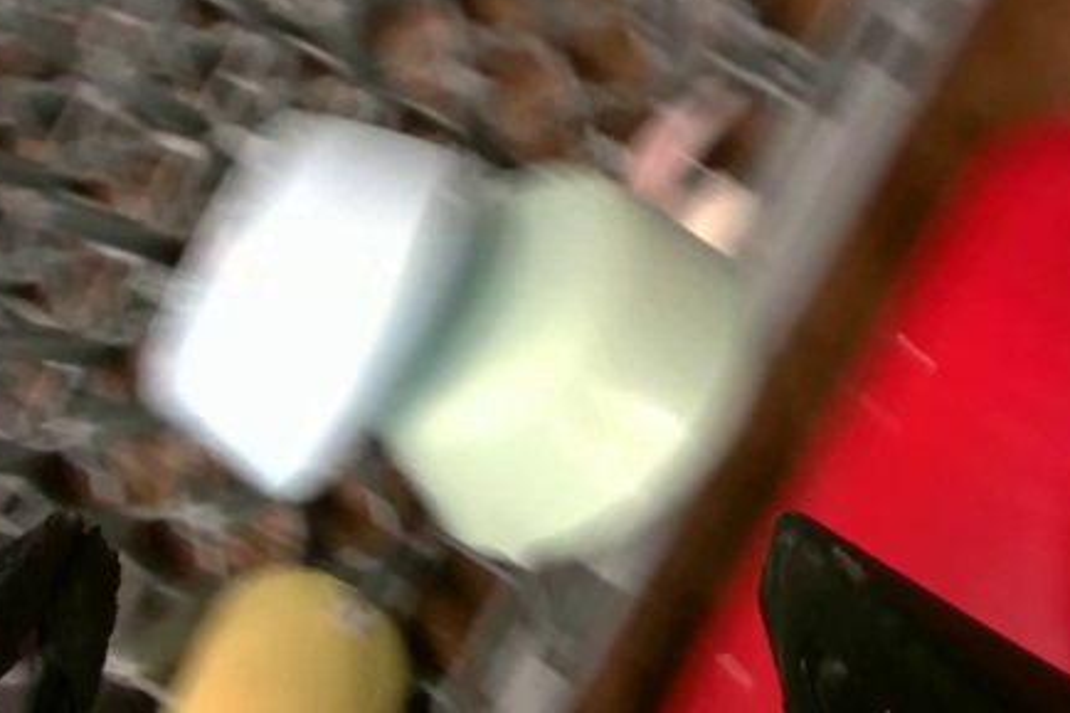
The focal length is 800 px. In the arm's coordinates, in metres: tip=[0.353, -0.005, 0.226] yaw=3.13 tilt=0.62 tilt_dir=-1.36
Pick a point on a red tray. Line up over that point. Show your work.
Red tray: at (1019, 437)
Where the gripper would land: (521, 439)
Gap right in the picture ≈ 0.186 m
Gap up in the picture ≈ 0.003 m
Picture right, in the arm's axes = (cos(yaw), sin(yaw)) = (cos(3.13), sin(3.13)) = (-1.000, 0.012)
Picture up, in the arm's axes = (-sin(yaw), cos(yaw)) = (-0.012, -1.000)
Move = gap right · picture right + gap up · picture up = 0.186 · (-1.000, 0.012) + 0.003 · (-0.012, -1.000) = (-0.186, -0.001) m
Goal = tip + move = (0.353, -0.005) + (-0.186, -0.001) = (0.167, -0.006) m
Length of the move = √((-0.186)² + (-0.001)²) = 0.186 m
Lined up already (within 0.02 m)? 0.186 ≥ 0.02, so no
